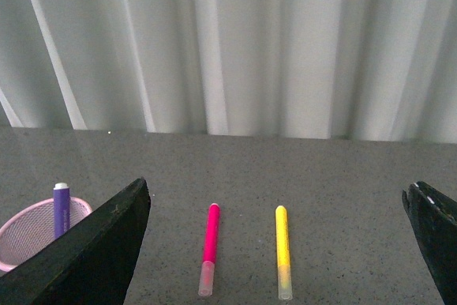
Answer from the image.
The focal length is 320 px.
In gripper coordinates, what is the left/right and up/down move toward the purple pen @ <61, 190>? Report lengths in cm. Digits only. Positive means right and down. [-20.8, 16.5]
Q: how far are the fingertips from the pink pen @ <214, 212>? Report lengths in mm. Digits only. 378
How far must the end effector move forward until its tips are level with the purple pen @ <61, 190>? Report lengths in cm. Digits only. 17.6
